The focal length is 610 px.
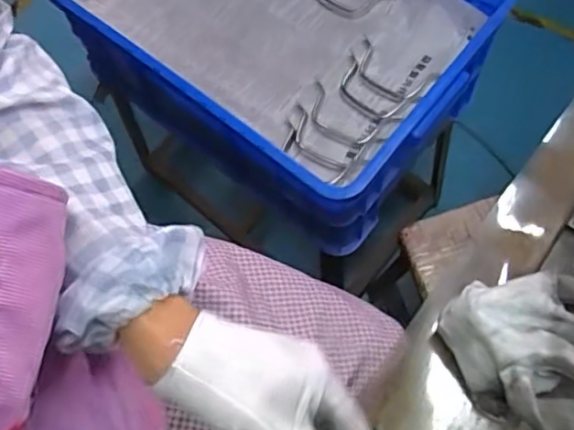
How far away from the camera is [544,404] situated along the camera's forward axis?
0.369 metres

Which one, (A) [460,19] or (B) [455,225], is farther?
(B) [455,225]

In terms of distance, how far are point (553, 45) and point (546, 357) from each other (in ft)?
4.580

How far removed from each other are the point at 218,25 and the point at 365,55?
0.213 m

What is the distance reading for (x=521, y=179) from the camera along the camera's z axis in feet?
1.583

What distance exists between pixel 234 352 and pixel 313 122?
47.6cm

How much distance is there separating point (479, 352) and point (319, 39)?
1.728 feet

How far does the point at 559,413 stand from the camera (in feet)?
1.203

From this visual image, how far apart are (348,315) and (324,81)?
330 millimetres

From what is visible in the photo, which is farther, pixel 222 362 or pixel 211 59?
pixel 211 59

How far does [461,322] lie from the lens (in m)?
0.403

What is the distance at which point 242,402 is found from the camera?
31.2 centimetres

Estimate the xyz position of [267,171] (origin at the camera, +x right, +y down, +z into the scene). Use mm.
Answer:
(-22, -55, 702)

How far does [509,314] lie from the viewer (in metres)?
0.391

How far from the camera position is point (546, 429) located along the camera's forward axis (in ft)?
1.199

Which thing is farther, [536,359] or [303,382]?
[536,359]

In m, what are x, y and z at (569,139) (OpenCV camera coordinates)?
(0.228, -0.064, 0.485)

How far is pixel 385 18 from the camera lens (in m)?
0.819

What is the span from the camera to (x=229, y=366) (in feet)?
1.044

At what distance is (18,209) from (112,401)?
0.189m

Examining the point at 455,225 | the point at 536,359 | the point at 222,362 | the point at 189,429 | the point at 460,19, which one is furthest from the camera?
the point at 455,225

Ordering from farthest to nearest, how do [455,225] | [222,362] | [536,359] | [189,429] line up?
[455,225] → [189,429] → [536,359] → [222,362]

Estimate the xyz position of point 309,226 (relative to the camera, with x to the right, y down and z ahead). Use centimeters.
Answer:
(2.9, 0.8, 77.0)
